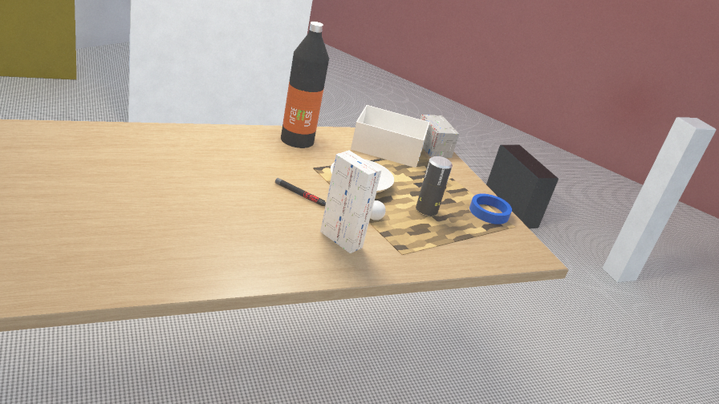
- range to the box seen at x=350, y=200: 1.24 metres
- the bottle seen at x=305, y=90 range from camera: 1.56 metres
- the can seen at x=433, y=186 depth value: 1.42 metres
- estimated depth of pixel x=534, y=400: 2.11 metres
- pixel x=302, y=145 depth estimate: 1.64 metres
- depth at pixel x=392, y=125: 1.77 metres
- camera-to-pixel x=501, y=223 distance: 1.51 metres
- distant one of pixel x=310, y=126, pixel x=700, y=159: Pixel x=700, y=159
